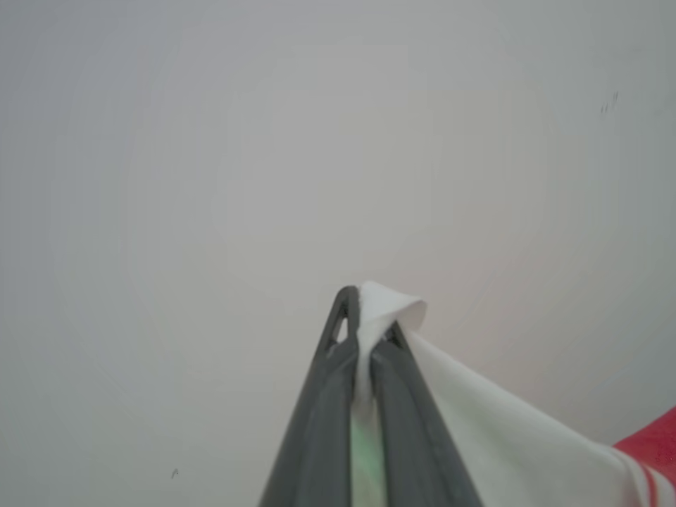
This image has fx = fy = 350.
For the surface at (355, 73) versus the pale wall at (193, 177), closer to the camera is the pale wall at (193, 177).
